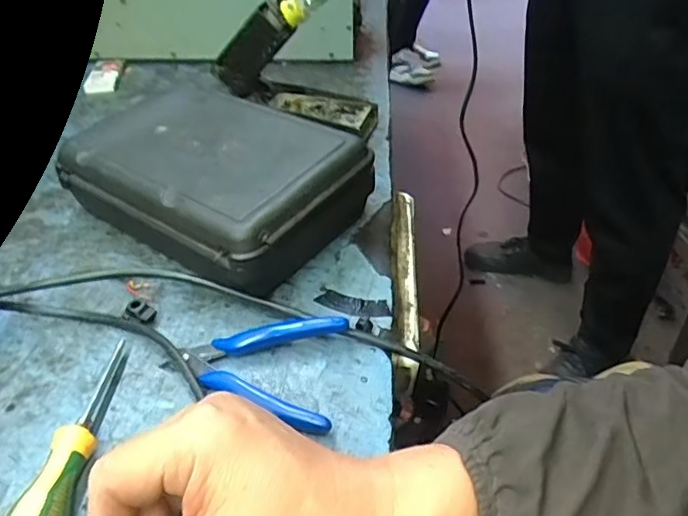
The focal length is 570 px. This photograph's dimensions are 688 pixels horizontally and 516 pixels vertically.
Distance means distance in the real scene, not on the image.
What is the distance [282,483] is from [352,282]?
8.84 inches

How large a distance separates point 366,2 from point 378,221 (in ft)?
1.809

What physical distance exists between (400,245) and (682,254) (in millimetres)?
1249

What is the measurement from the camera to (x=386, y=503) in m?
0.247

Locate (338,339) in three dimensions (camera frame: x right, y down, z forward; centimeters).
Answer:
(-0.3, 5.6, 39.1)

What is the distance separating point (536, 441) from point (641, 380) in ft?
0.295

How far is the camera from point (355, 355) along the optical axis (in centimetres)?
38.4

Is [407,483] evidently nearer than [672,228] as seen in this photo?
Yes

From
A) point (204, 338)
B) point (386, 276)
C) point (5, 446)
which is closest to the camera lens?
point (5, 446)

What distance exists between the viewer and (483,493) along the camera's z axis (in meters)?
0.258

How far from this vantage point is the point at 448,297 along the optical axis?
1504 millimetres

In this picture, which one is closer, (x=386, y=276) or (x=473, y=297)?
(x=386, y=276)

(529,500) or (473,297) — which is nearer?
(529,500)

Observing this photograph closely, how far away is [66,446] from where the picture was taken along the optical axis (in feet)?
1.017

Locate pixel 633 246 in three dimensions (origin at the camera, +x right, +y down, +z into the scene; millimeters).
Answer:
(590, -23, 1153)

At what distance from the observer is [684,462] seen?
278mm

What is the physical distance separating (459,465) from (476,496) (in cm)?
1.5

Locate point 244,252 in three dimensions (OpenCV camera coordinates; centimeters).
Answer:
(-6.7, -0.3, 38.3)

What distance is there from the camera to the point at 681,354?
4.287 feet

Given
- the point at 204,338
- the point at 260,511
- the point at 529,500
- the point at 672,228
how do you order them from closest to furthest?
the point at 260,511 < the point at 529,500 < the point at 204,338 < the point at 672,228

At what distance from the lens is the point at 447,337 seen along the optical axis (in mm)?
1413

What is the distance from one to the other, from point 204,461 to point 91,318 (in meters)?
0.224

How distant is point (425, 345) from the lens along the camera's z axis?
1485 mm
